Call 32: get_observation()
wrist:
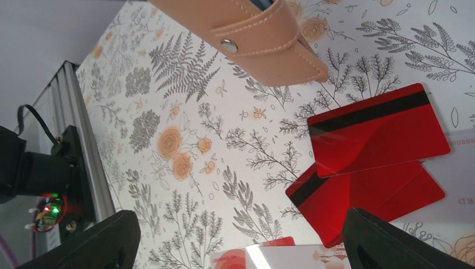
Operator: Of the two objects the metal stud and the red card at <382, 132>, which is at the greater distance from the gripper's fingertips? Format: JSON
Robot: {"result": "red card"}
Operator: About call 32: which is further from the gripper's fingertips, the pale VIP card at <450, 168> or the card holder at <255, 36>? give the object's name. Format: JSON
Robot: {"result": "pale VIP card"}
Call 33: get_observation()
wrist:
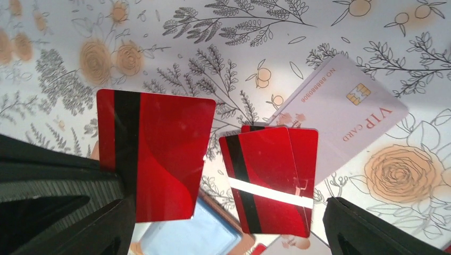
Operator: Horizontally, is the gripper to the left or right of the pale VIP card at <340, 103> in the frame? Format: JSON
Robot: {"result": "left"}
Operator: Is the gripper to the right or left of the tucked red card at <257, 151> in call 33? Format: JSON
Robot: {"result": "left"}
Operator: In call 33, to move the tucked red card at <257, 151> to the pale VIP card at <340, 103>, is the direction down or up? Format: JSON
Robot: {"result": "up"}
